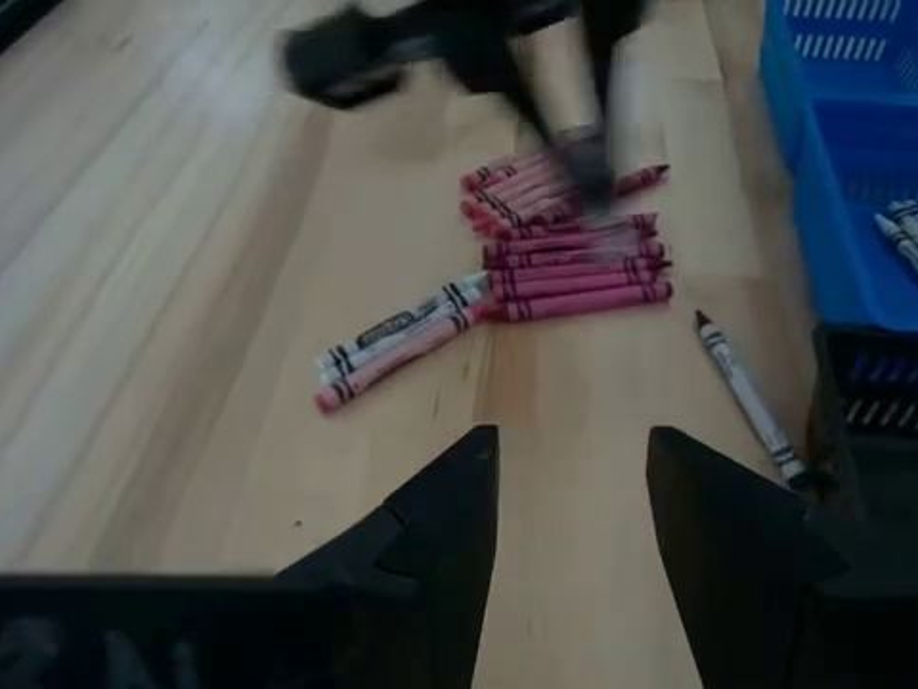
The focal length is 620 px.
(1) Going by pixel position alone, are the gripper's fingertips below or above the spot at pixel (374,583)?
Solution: Above.
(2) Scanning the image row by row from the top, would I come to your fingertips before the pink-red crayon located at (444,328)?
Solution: No.
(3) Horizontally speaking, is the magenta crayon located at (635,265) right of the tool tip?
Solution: Yes.
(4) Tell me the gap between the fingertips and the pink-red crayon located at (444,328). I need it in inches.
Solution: approx 7.2 in
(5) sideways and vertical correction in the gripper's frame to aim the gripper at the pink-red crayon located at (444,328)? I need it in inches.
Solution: 1.8 in left, then 1.3 in down.
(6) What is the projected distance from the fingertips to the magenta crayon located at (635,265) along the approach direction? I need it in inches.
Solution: Approximately 8.1 in.
